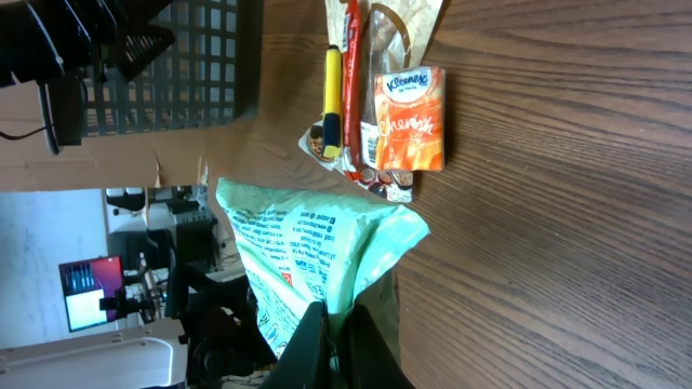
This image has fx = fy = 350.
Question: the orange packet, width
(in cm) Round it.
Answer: Somewhere near 5 centimeters.

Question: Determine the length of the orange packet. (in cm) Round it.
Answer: It's 7 centimeters long.

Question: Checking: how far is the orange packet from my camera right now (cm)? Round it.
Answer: Estimated at 25 centimeters.

